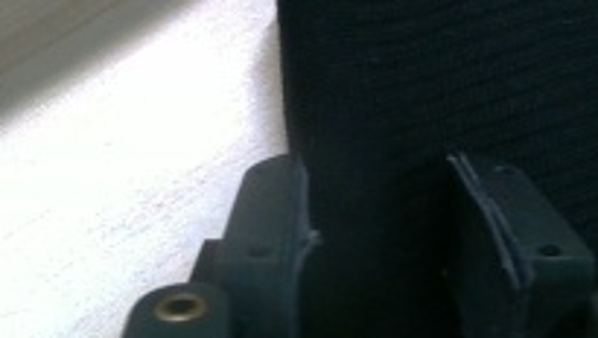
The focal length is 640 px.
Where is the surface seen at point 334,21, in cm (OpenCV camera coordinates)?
(0.6, -2.4, 10.5)

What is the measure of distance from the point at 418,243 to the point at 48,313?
6.1 centimetres

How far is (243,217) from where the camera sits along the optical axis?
8.2 centimetres

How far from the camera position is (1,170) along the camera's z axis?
0.11m

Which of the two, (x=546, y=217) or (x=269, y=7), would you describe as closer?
(x=546, y=217)

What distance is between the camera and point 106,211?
0.361 ft

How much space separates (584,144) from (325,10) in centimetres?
4.8

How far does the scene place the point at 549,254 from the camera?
0.07m

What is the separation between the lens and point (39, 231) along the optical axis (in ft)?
0.35

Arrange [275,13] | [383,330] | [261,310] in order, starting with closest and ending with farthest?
1. [261,310]
2. [383,330]
3. [275,13]

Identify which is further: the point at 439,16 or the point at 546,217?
the point at 439,16

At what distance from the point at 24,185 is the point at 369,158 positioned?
5.9 centimetres

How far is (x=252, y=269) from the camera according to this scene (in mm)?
72

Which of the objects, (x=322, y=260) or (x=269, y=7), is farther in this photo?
(x=269, y=7)

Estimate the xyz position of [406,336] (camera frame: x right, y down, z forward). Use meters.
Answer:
(0.016, 0.025, 0.093)

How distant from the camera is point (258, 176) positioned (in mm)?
92

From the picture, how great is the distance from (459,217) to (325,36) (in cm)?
3.6

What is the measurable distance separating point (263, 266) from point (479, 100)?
51 mm

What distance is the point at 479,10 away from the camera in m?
0.11

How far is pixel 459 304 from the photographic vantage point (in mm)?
92

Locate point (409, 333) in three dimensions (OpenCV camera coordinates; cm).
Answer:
(1.6, 2.4, 9.3)

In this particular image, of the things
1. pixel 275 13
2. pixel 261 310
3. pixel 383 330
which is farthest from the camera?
pixel 275 13
